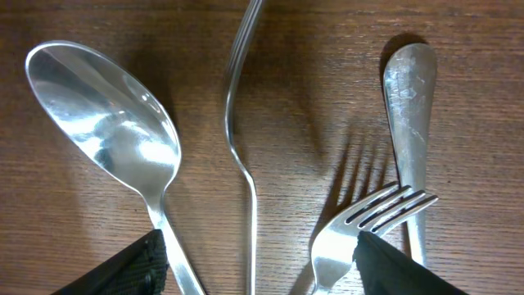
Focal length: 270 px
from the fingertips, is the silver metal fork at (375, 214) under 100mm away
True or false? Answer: True
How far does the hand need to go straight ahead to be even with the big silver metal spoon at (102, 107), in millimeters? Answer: 24mm
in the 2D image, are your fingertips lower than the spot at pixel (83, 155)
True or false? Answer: True
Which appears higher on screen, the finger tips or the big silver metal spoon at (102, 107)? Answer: The big silver metal spoon at (102, 107)
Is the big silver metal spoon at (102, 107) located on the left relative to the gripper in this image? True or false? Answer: True
